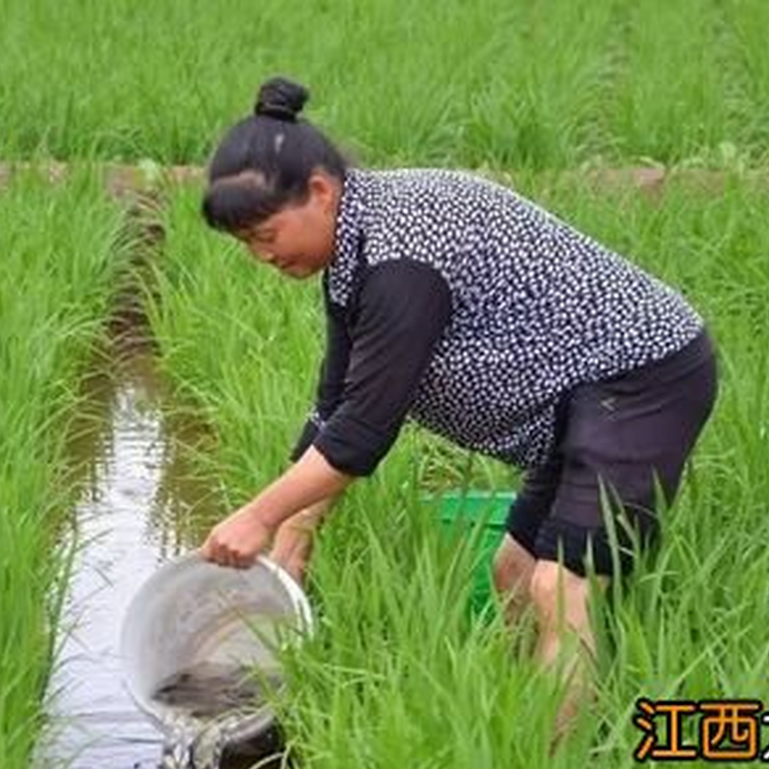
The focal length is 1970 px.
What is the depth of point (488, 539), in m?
3.480
